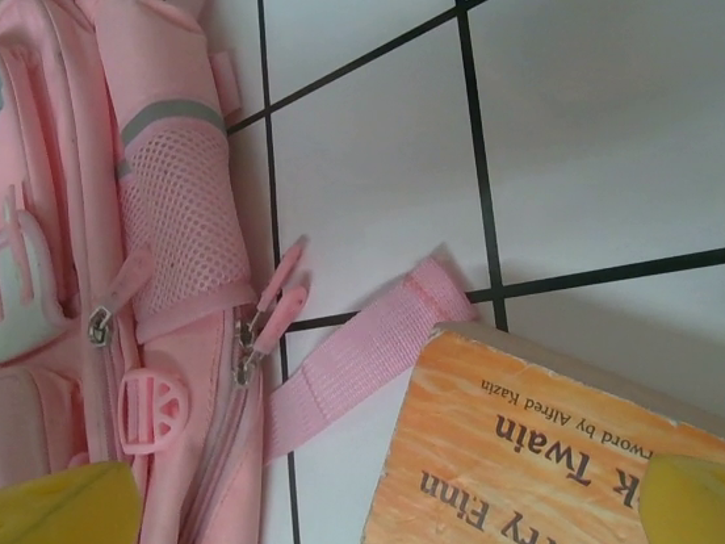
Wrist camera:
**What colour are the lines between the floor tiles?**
Black

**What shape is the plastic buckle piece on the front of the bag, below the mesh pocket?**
Roughly a half circle, with openings

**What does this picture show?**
A backpack with a mesh side pocket lies on a tiled floor next to a worn paperback book, with the gripper's two fingertips at the bottom edge.

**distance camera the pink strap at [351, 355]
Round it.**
0.20 metres

